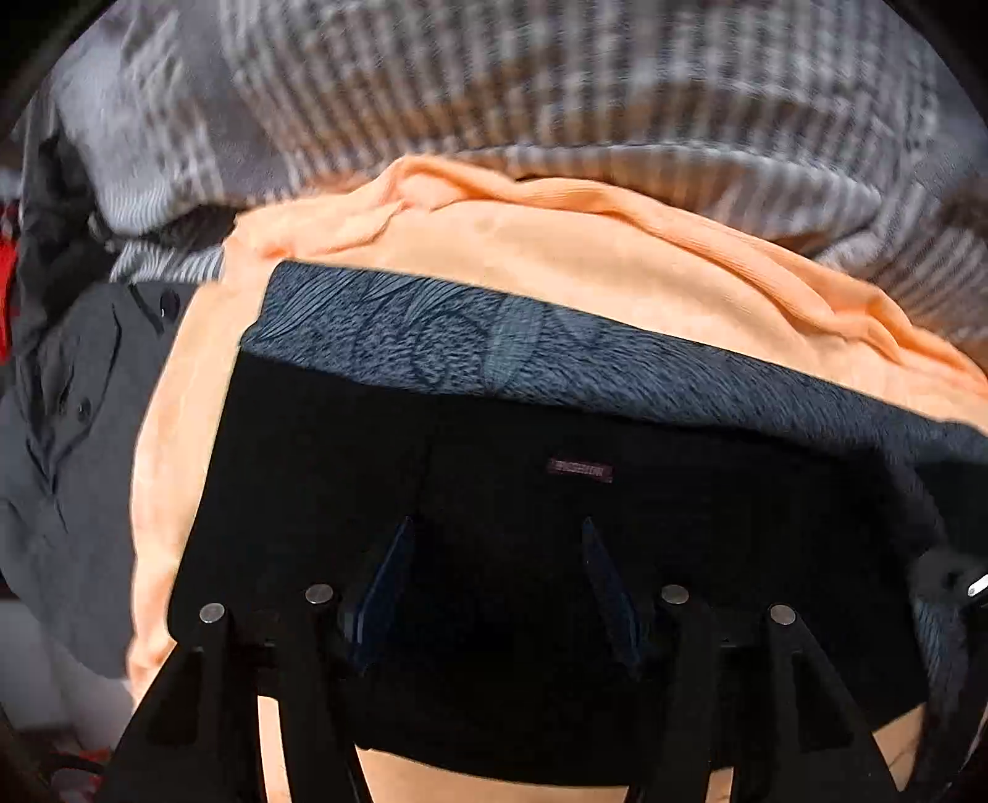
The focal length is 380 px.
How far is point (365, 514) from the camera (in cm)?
13.2
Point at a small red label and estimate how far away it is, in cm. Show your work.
Location: (598, 472)
Opposite edges: (548, 463), (612, 475)
Apparent size = √((612 − 548)² + (475 − 463)²) = 65 px
Physical size ≈ 2.4 cm
Distance from the camera = focal length × physical size / apparent size = 380 × 2.4 / 65 = 14.0 cm
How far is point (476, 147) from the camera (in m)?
0.154
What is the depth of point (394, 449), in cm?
14.0
